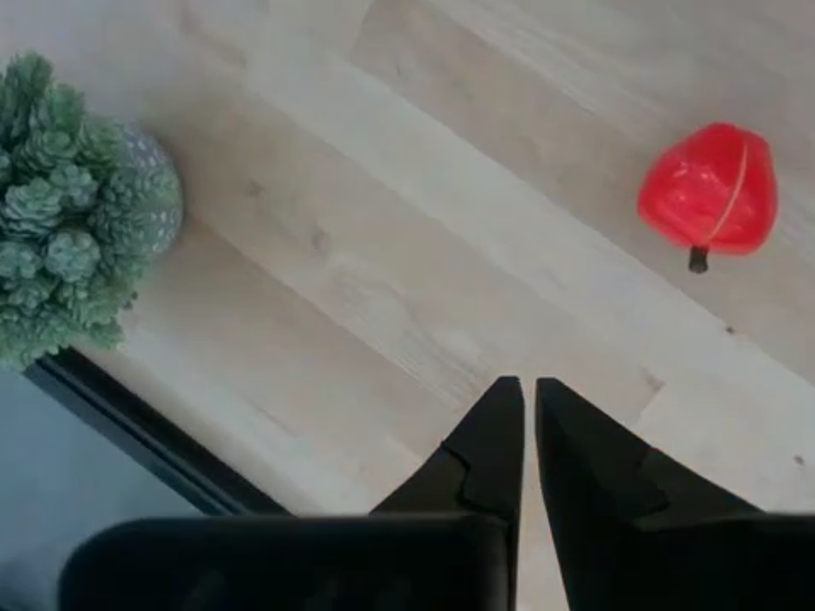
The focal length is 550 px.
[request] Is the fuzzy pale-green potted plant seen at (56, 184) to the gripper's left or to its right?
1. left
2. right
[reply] 1
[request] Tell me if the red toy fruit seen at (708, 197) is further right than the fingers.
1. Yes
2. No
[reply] 1
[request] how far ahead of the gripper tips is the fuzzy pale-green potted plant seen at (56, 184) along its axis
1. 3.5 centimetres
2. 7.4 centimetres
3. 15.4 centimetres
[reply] 3
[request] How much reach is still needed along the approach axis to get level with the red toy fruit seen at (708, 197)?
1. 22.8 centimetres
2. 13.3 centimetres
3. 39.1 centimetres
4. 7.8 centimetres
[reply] 2
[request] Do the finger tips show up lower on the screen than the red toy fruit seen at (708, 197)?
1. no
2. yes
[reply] 2
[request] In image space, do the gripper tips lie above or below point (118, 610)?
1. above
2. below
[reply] 1
